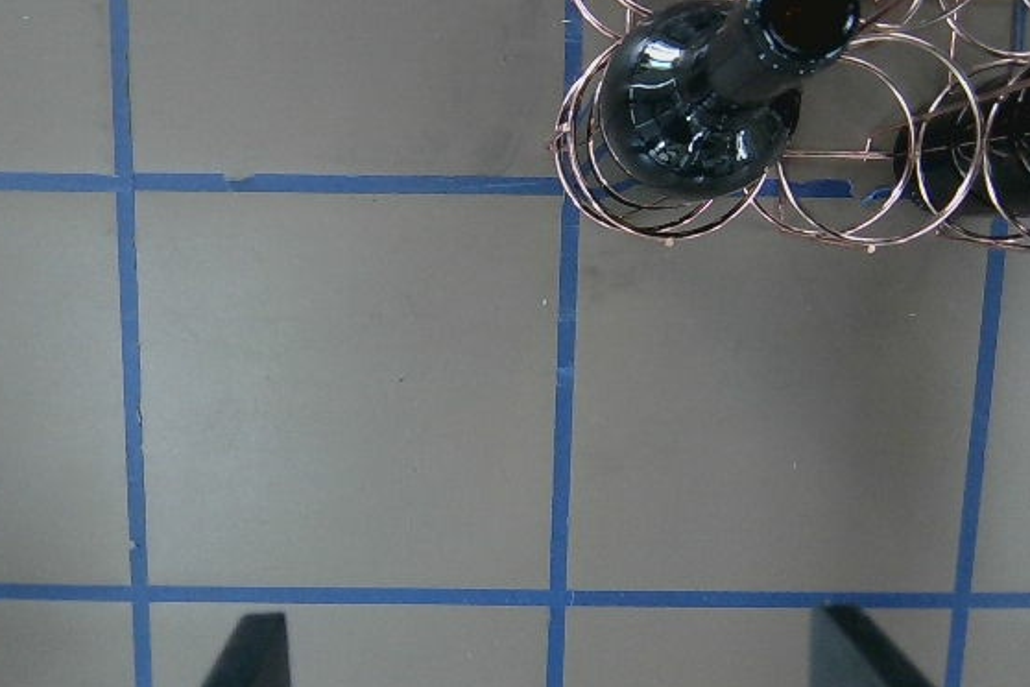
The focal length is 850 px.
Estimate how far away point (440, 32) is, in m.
0.455
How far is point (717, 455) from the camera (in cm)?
48.7
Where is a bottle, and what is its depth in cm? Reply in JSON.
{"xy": [700, 93], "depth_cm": 27.5}
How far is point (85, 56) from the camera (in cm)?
45.6
